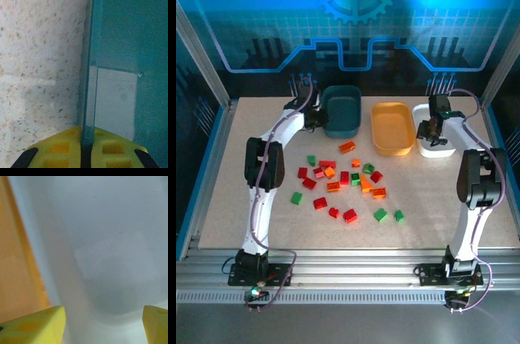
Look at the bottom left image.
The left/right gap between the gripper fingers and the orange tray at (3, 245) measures 5 in left.
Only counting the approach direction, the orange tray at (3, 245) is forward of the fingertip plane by 4 in.
